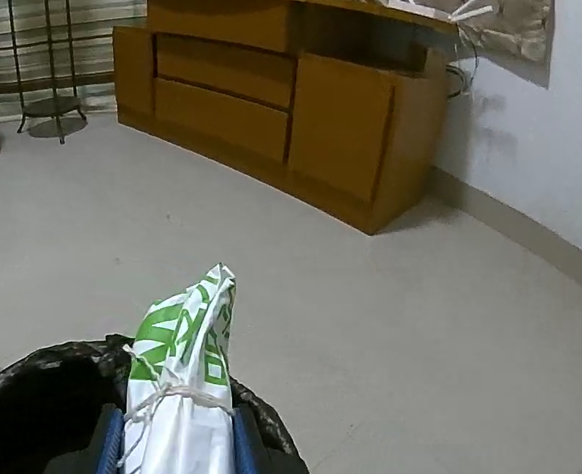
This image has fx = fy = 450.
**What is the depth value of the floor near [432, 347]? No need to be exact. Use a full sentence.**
From the look of it, the floor near [432, 347] is 3 feet from the camera.

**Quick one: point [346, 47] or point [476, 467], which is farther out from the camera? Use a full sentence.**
Looking at point [476, 467] and point [346, 47], the one further back is point [346, 47].

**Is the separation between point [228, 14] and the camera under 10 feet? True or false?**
true

